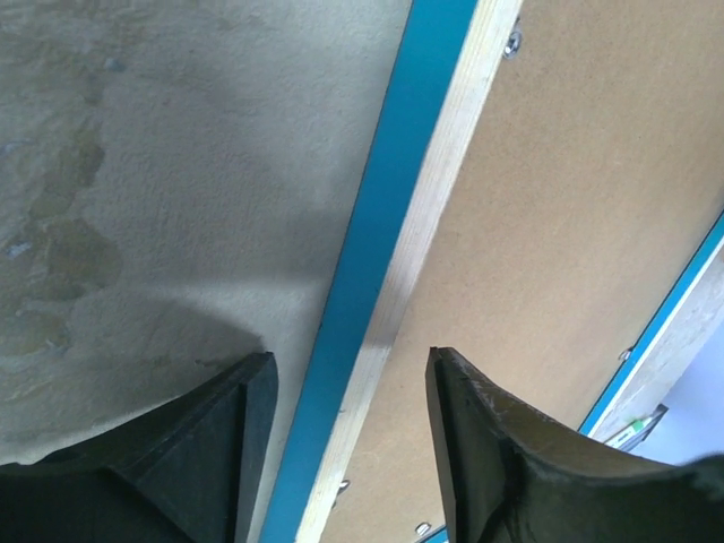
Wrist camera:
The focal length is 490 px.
1. Tell me the distance between the camera and the surface at 125,356. Give it in inches. Tell me briefly.
About 4.7 inches.
2. what is distance of the surface at 492,352 to the camera
Give it in inches. Tell me briefly.
I'd estimate 9.2 inches.
3. The surface at 620,404: more than 9.5 inches from the lens or not? Answer yes or no.
Yes.
4. What margin of depth does the surface at 457,247 have over the surface at 453,83 (inches)? Tell me briefly.
Roughly 2.2 inches farther from the camera.
5. Need the closer of the surface at 164,302 and the surface at 39,95 to the camera. Tell me briefly.
It looks like the surface at 39,95 is nearer.
6. what's the real distance the surface at 39,95 to the surface at 125,356
Give it in inches. Tell me briefly.
Around 2.5 inches.
